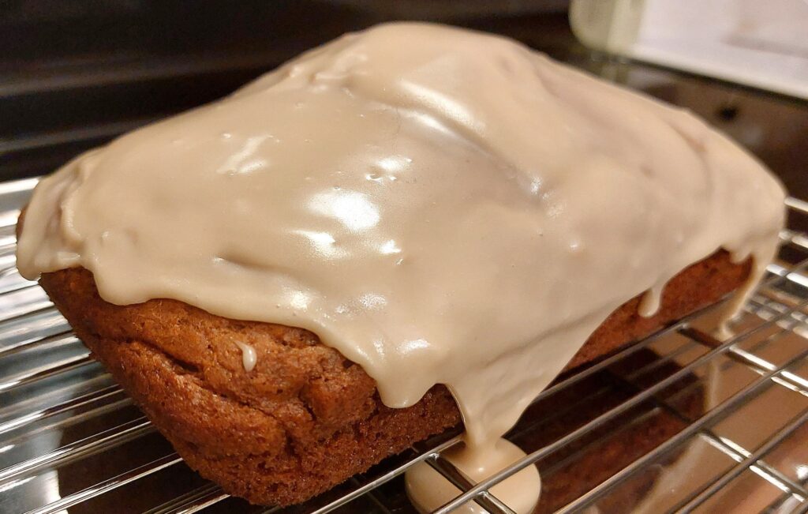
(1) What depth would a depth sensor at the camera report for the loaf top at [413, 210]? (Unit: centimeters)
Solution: 30.4
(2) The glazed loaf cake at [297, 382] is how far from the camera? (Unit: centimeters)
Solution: 28.7
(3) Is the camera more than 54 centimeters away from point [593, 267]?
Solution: no
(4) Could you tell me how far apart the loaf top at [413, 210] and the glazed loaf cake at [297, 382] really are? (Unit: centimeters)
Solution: 5.7
